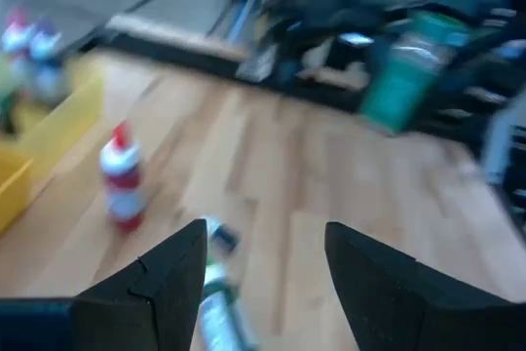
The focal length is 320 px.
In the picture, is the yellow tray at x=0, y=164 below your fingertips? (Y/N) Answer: N.
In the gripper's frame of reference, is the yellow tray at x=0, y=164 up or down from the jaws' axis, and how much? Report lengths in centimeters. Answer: Down: 3.3 cm.
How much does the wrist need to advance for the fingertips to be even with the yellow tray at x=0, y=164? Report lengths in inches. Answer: 7.3 in.
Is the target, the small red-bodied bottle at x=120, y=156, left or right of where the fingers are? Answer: Left.
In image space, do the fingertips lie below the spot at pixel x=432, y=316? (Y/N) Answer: N.
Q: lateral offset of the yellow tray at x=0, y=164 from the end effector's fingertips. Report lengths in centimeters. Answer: Left: 23.6 cm.
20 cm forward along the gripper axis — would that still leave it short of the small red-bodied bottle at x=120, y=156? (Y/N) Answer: N.
